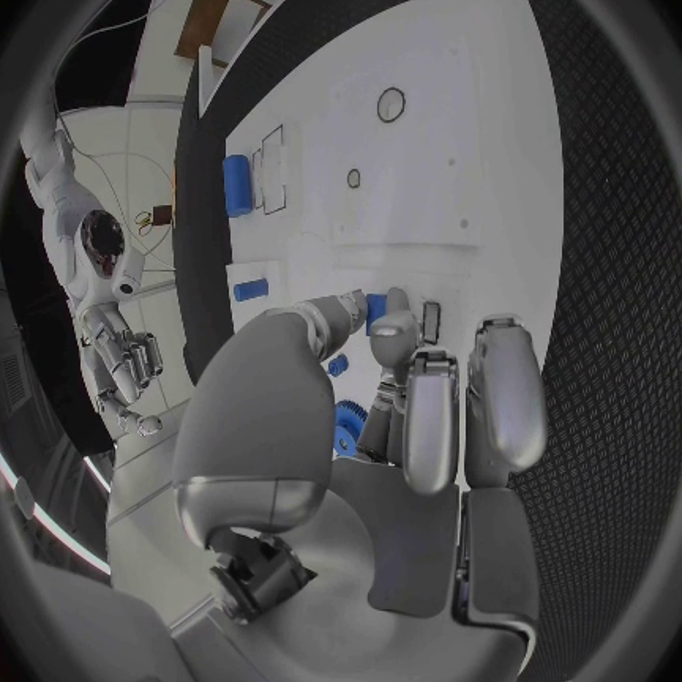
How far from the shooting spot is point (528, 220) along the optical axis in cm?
7.9

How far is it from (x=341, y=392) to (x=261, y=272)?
14.1 centimetres

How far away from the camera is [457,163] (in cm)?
9.3

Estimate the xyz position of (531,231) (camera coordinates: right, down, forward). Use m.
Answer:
(0.101, -0.047, 0.080)

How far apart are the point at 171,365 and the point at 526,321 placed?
2.018 m

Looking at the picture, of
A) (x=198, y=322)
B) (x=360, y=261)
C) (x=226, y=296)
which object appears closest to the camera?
(x=360, y=261)

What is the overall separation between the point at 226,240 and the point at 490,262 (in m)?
0.374

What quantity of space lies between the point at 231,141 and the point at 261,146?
9.8 centimetres

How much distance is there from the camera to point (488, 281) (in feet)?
0.336

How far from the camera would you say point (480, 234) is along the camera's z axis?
96 millimetres

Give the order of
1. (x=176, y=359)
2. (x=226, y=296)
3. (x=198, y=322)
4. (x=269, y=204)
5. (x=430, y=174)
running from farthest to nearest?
(x=176, y=359)
(x=198, y=322)
(x=226, y=296)
(x=269, y=204)
(x=430, y=174)

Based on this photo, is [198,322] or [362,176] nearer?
[362,176]

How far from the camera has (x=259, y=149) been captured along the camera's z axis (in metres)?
0.195

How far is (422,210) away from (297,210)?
122 millimetres

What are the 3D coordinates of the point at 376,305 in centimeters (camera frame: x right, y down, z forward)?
(2.4, -1.9, 14.2)

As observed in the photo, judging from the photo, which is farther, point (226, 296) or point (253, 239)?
point (226, 296)

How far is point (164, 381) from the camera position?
4.652 feet

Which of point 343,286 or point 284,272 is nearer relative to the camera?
point 343,286

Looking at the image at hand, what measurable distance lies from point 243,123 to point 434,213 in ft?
0.898

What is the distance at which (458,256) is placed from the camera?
0.111 meters

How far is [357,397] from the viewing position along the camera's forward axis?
18.9 centimetres

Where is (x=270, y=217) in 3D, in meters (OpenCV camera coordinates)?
(-0.079, -0.110, 0.215)

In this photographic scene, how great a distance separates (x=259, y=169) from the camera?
8.06 inches
